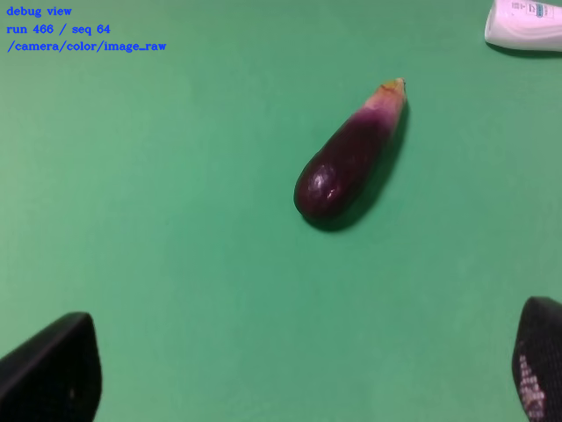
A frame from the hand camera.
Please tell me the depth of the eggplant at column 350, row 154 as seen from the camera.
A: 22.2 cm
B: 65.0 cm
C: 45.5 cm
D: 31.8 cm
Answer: D
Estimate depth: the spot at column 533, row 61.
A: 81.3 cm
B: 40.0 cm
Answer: B
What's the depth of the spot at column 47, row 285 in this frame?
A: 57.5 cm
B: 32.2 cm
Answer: B
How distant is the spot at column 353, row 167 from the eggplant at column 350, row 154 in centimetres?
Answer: 1.0 cm.
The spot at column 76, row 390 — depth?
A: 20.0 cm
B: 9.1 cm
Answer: B
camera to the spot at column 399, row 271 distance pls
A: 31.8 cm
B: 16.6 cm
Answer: A
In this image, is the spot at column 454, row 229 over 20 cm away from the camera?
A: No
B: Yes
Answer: B
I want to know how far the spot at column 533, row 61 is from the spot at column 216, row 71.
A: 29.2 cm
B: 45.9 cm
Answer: A
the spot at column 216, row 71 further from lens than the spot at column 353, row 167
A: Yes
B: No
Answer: A
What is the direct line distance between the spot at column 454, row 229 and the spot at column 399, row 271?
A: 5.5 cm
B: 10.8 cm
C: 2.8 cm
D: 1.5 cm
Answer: A
